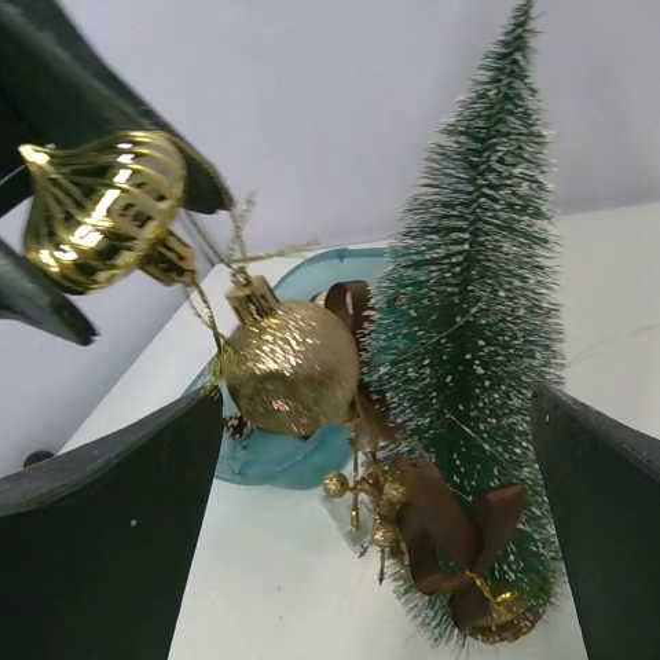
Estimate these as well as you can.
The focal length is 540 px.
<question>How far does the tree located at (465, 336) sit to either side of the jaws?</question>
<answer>3.8 cm to the right.</answer>
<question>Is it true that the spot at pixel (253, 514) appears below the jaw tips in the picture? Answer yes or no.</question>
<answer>Yes.</answer>
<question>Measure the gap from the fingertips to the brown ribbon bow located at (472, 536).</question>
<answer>12.6 cm.</answer>
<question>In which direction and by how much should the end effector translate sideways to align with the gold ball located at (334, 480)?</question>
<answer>2.1 cm to the left.</answer>
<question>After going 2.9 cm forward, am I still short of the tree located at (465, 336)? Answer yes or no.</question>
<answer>Yes.</answer>
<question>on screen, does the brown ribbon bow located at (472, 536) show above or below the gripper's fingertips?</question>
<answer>Below.</answer>
